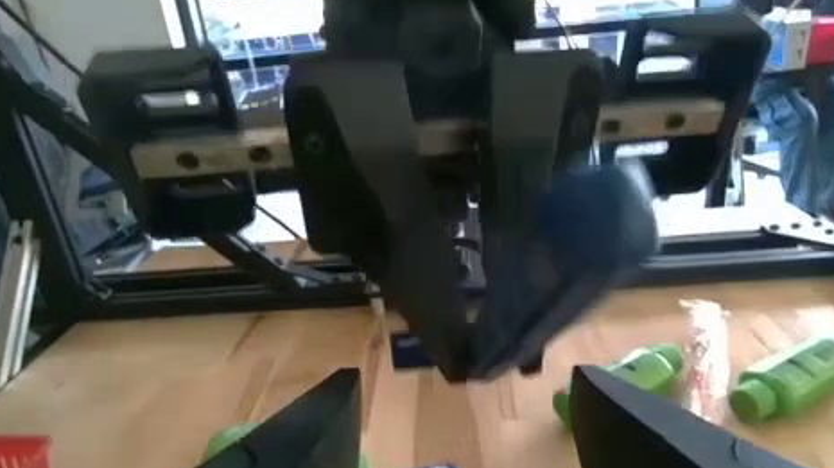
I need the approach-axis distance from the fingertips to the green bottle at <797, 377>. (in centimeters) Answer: 21.9 cm
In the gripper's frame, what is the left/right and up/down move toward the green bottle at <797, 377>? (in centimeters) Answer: 22.3 cm right / 12.3 cm down
